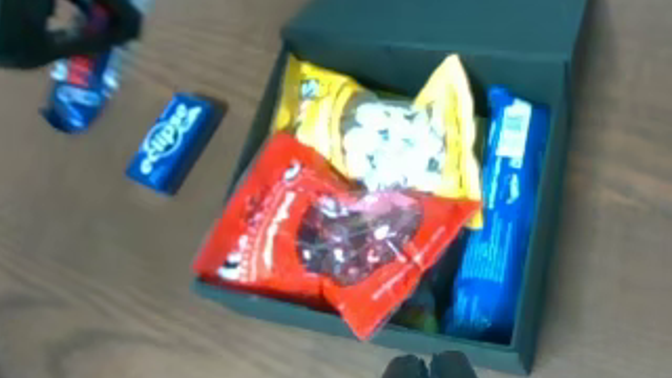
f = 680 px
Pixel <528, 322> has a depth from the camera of 15.2 in.
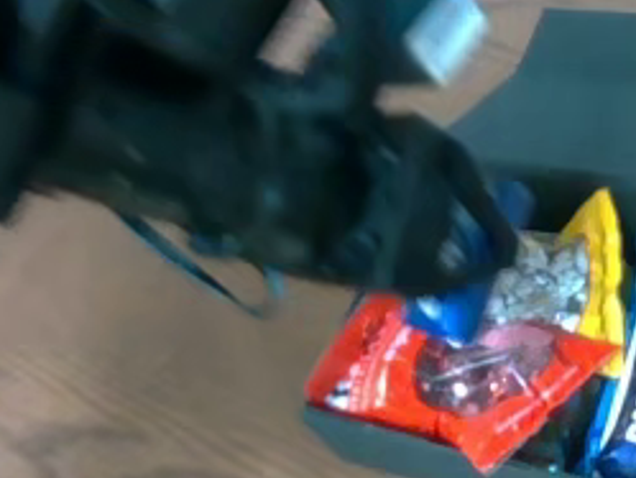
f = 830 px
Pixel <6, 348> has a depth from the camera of 27.2 in.
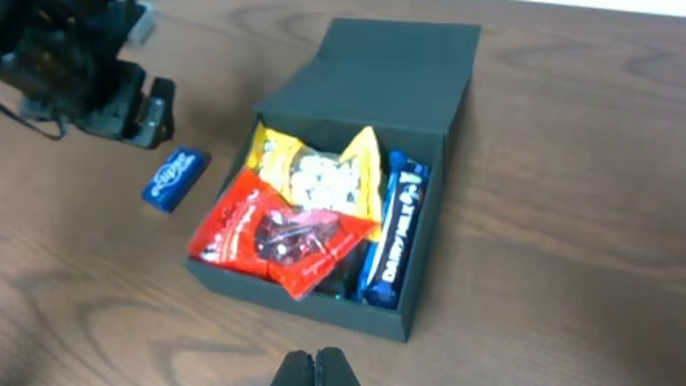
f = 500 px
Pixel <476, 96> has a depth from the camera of 23.5 in.
